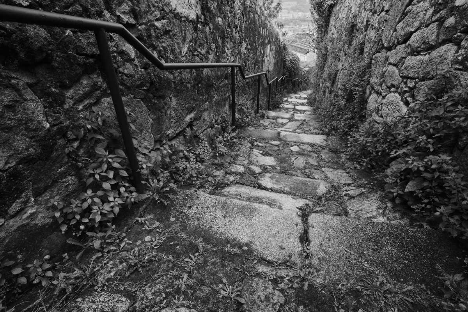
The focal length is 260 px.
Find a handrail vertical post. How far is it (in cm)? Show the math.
Location: (118, 105)
Opposite edges: (98, 29), (140, 190)
Span in pixels = sqrt((140 - 98)^2 + (190 - 29)^2) = 166 px
Real span: about 82.7 cm
Distance from the camera = focal length * real span / span in pixels = 260 * 82.7 / 166 = 129.5 cm
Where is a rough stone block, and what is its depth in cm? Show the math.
Location: (378, 251)
Opposite edges: (309, 243), (463, 258)
Span in pixels = sqrt((463 - 309)^2 + (258 - 243)^2) = 155 px
Real span: about 72.1 cm
Distance from the camera = focal length * real span / span in pixels = 260 * 72.1 / 155 = 120.9 cm
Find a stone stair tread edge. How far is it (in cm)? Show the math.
Location: (242, 223)
Opposite edges: (171, 199), (300, 243)
Span in pixels = sqrt((300 - 171)^2 + (243 - 199)^2) = 136 px
Real span: about 73.4 cm
Distance from the camera = focal length * real span / span in pixels = 260 * 73.4 / 136 = 140.3 cm
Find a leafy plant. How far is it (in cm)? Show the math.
Location: (98, 182)
Opposite edges: (80, 234), (106, 117)
Span in pixels = sqrt((106 - 80)^2 + (234 - 117)^2) = 120 px
Real span: about 59.2 cm
Distance from the camera = focal length * real span / span in pixels = 260 * 59.2 / 120 = 128.3 cm
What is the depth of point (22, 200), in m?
1.022
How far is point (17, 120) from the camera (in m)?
1.008
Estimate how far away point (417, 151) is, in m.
1.563
